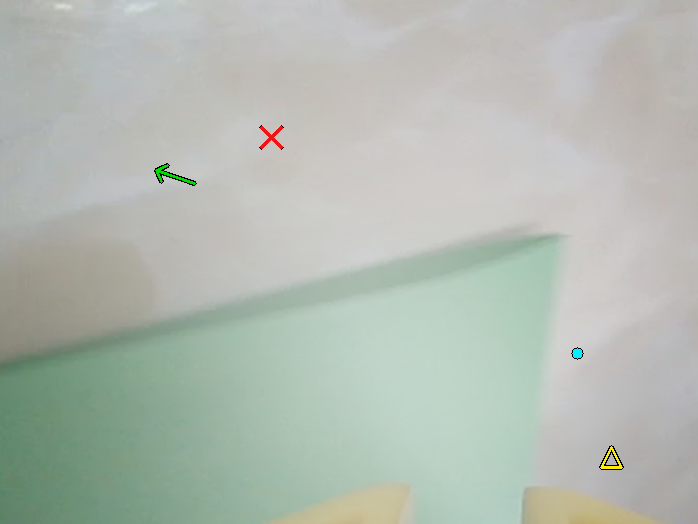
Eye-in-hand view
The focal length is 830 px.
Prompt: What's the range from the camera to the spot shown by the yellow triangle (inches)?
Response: 7.0

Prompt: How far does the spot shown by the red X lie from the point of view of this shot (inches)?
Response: 4.1

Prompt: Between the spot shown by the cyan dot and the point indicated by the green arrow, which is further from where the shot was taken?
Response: spot shown by the cyan dot

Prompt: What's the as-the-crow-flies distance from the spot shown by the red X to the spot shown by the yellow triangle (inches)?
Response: 4.5

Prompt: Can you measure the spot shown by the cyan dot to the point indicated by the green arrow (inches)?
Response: 3.7

